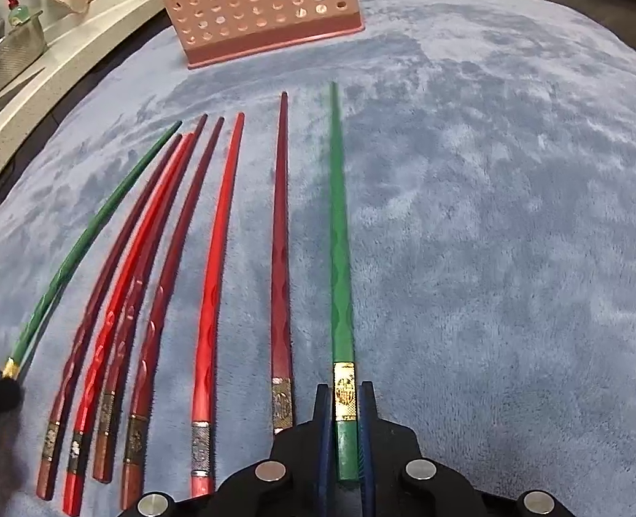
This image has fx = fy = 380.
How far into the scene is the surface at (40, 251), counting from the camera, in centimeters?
21.7

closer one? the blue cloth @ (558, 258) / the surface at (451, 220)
blue cloth @ (558, 258)

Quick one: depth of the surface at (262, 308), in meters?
0.154

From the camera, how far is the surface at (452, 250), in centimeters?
15.1

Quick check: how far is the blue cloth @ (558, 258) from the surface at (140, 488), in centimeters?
19.4

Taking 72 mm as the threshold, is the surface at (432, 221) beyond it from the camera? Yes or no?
yes

